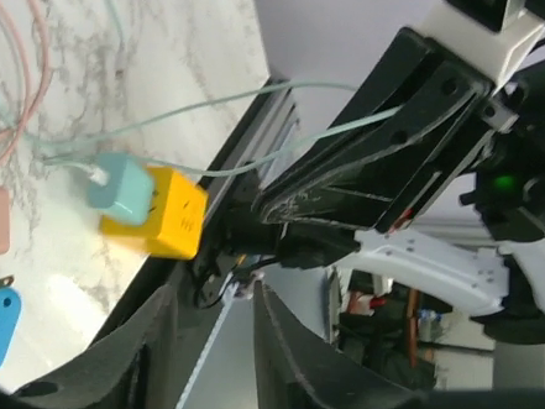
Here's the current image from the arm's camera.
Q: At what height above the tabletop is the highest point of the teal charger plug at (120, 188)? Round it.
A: 5cm
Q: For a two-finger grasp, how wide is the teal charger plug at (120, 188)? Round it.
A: 5cm
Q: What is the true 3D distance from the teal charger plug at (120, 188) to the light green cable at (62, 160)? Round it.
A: 5cm
